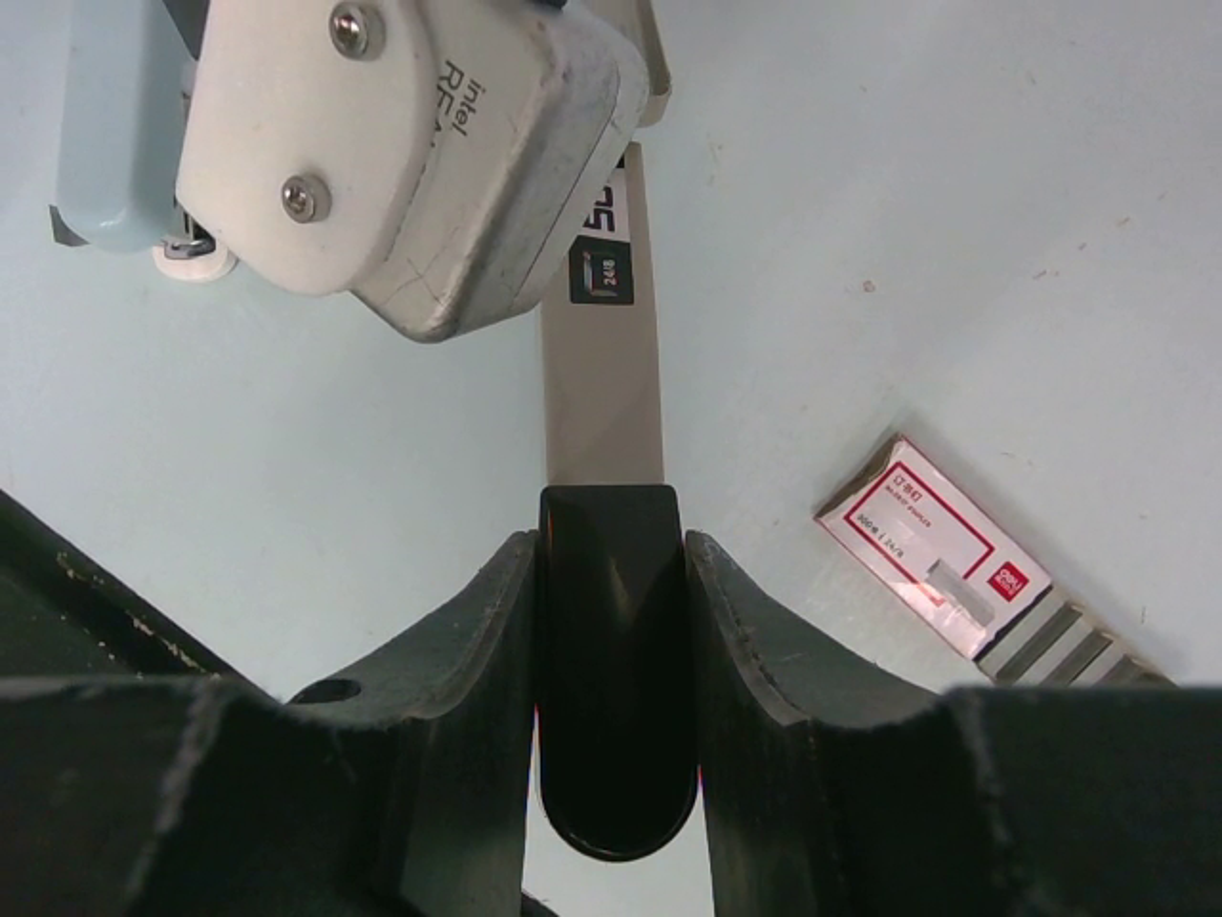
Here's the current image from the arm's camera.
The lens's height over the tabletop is 27 centimeters.
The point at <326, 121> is 18 centimeters above the tabletop.
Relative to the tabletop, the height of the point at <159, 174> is 4 centimeters.
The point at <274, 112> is 18 centimeters above the tabletop.
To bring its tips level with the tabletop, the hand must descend 12 centimeters.
